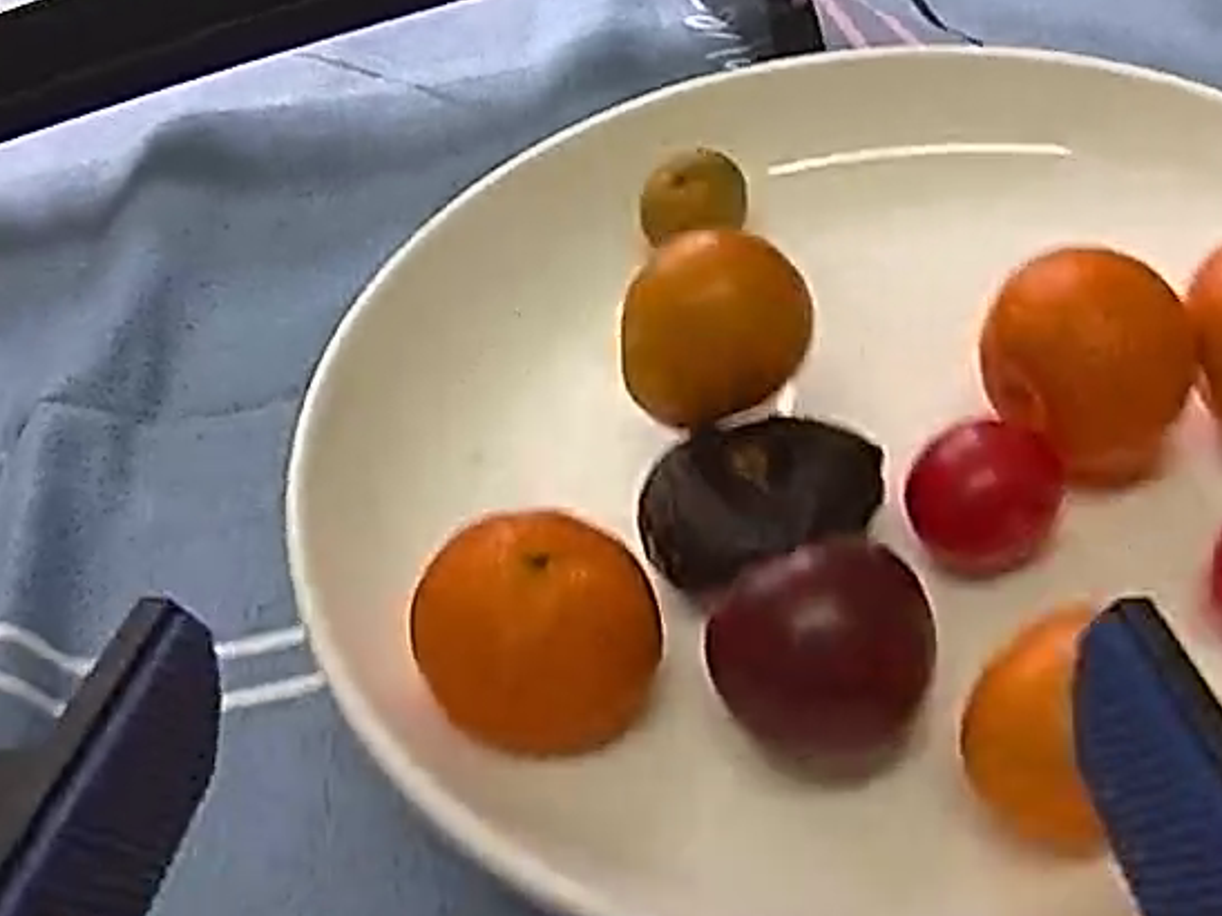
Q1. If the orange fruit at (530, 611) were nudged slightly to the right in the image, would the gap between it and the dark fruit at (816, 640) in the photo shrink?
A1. Yes

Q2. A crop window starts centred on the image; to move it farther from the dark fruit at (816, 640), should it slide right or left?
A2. Left

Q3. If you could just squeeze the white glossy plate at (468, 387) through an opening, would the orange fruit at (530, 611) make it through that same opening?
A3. Yes

